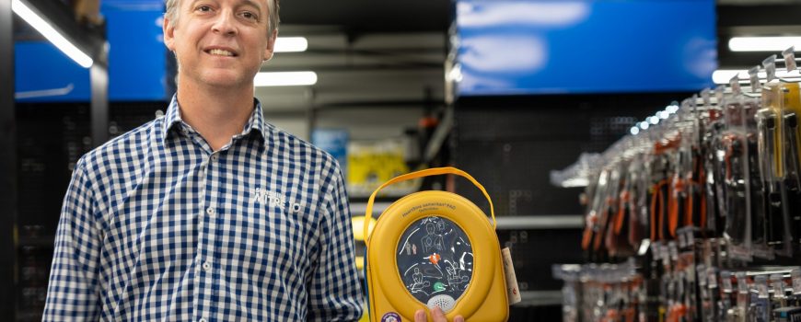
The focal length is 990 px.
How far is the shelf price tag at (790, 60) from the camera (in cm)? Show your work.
Endpoints: (787, 48), (794, 70)
Physical span: about 6.2 cm
Span in pixels = sqrt((794 - 787)^2 + (70 - 48)^2) = 23 px
Depth = focal length * physical span / span in pixels = 990 * 6.2 / 23 = 266.9 cm
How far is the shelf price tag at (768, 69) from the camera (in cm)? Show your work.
Endpoints: (770, 56), (768, 81)
Physical span: about 7.2 cm
Span in pixels = sqrt((770 - 768)^2 + (81 - 56)^2) = 25 px
Depth = focal length * physical span / span in pixels = 990 * 7.2 / 25 = 285.1 cm
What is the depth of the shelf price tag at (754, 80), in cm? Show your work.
Endpoints: (754, 66), (754, 92)
Physical span: about 7.5 cm
Span in pixels = 92 - 66 = 26 px
Depth = focal length * physical span / span in pixels = 990 * 7.5 / 26 = 285.6 cm
